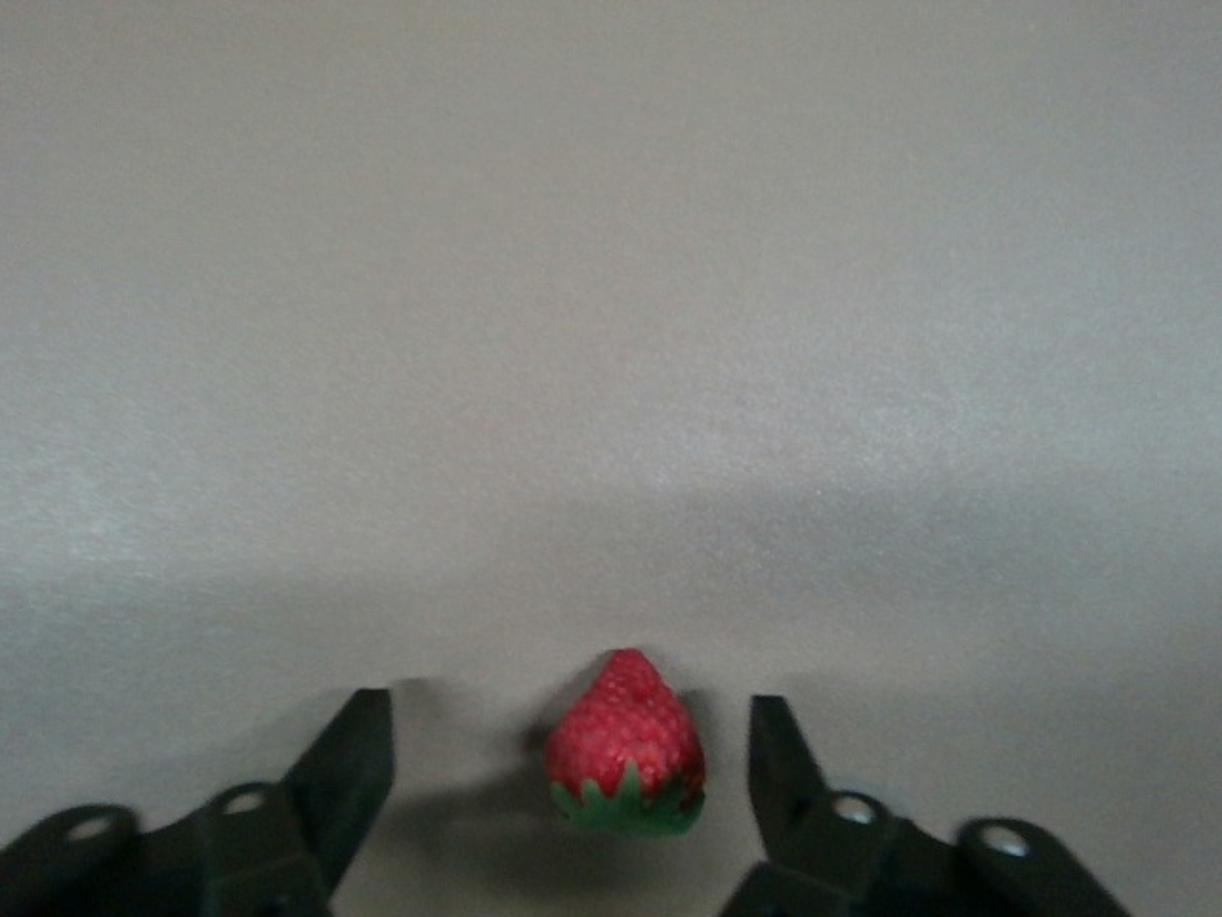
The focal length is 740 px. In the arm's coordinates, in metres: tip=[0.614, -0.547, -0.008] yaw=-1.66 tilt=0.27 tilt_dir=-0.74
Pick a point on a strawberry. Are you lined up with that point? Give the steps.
Strawberry: at (625, 755)
Where the gripper would land: (570, 746)
Offset right in the image ~ 0.008 m
Offset up in the image ~ 0.005 m
Image right, in the arm's axes = (cos(yaw), sin(yaw)) = (cos(-1.66), sin(-1.66)) = (-0.089, -0.996)
Image up, in the arm's axes = (-sin(yaw), cos(yaw)) = (0.996, -0.089)
Move = offset right * image right + offset up * image up = 0.008 * (-0.089, -0.996) + 0.005 * (0.996, -0.089) = (0.004, -0.008) m
Goal = tip + move = (0.614, -0.547) + (0.004, -0.008) = (0.618, -0.555) m
Length of the move = sqrt(0.004**2 + (-0.008)**2) = 0.009 m
Lined up (within 0.02 m)? 0.009 < 0.02, so yes
